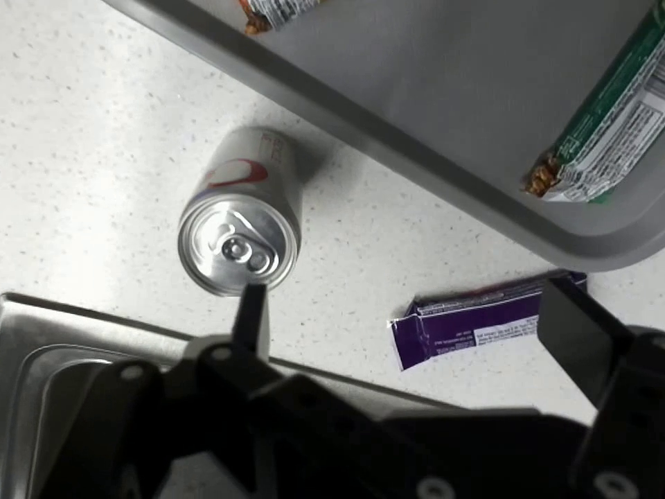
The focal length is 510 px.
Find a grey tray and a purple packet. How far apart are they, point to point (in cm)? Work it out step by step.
Grey tray: pixel (445, 82), depth ≈ 29.0 cm
Purple packet: pixel (472, 319), depth ≈ 35.1 cm
Offset in the image plane ≈ 15.0 cm
Depth offset = 35.1 − 29.0 = 6.1 cm
Distance = √(offset in the image plane² + depth offset²) = √(15.0² + 6.1²) = 16.2 cm
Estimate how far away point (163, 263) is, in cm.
35.0
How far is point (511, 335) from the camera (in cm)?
35.3
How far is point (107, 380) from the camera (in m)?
0.104
